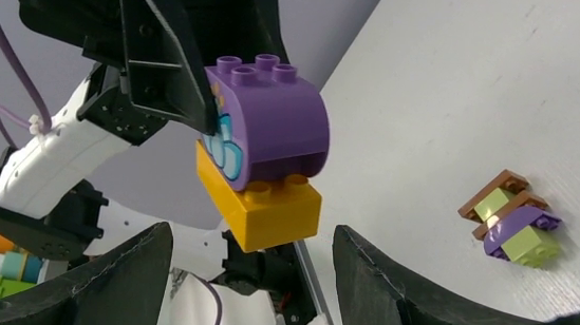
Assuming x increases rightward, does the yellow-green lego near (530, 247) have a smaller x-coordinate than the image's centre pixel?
No.
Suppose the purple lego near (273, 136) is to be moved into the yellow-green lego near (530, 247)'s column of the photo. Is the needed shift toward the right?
Yes.
